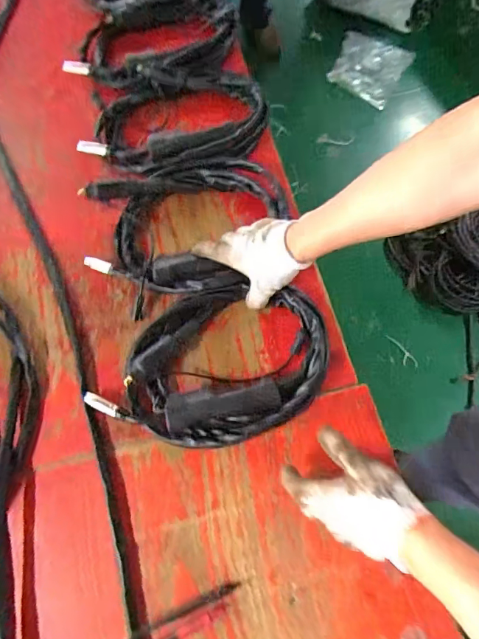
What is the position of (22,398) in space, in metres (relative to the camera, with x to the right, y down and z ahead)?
(-0.310, 0.113, 0.604)

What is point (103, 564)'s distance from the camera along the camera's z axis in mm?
547

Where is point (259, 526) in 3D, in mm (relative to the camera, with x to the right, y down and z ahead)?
(25, 268, 549)

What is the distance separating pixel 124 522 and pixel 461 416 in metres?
0.537

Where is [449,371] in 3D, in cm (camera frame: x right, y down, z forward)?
(65.8, 16.3, 132.8)

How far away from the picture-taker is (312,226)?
0.526 m

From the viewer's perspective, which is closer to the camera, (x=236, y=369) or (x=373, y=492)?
(x=373, y=492)

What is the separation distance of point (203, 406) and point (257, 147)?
0.447 metres

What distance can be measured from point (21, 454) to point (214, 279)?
1.192 ft

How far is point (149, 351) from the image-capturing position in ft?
1.951

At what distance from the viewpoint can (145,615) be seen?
0.511 meters

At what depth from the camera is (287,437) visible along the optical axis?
0.585m

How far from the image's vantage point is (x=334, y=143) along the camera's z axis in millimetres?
1715

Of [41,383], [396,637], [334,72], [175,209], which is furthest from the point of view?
[334,72]

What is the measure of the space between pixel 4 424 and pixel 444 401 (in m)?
1.189

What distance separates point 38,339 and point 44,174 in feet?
0.982

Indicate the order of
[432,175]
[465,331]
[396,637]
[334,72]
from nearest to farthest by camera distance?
[432,175]
[396,637]
[465,331]
[334,72]

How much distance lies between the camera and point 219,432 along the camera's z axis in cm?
57.7

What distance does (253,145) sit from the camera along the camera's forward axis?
724mm

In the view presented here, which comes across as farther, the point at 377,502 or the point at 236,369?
the point at 236,369

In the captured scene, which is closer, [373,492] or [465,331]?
[373,492]

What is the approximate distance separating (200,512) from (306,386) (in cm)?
21.7

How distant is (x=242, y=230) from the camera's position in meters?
0.615
